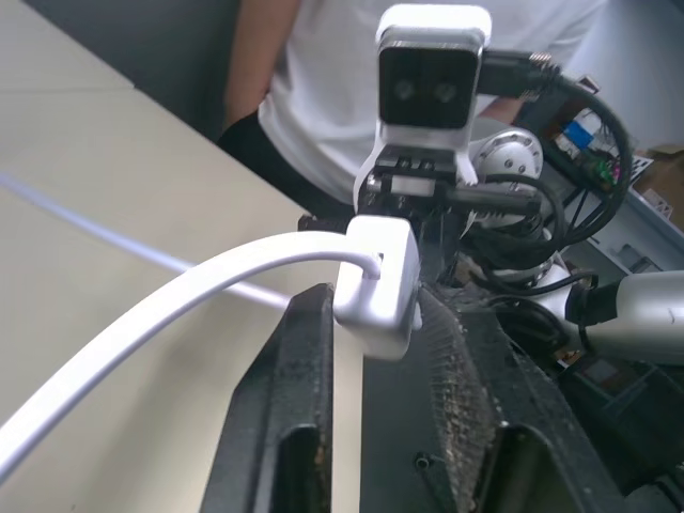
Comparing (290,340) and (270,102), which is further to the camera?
(270,102)

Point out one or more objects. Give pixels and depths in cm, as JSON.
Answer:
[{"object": "switch", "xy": [376, 283], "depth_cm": 9.7}]

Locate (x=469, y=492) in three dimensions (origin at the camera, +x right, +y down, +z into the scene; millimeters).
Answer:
(20, 37, 66)

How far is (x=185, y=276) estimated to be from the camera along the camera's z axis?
6.9 centimetres

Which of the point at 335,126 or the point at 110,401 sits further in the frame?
the point at 335,126

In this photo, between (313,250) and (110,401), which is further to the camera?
(110,401)

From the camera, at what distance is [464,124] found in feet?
0.62

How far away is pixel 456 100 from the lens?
0.585 feet

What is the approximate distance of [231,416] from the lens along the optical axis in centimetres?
6.1

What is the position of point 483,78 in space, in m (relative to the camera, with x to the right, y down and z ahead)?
(0.058, -0.074, 0.172)

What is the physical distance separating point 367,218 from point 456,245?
0.336ft

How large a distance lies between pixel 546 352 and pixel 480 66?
260mm

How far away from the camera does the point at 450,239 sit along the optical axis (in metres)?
0.20

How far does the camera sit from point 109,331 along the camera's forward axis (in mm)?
63

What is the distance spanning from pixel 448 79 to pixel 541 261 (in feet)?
0.59

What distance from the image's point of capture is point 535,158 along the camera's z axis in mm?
332

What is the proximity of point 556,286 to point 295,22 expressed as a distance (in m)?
0.52

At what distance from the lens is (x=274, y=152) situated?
0.72m
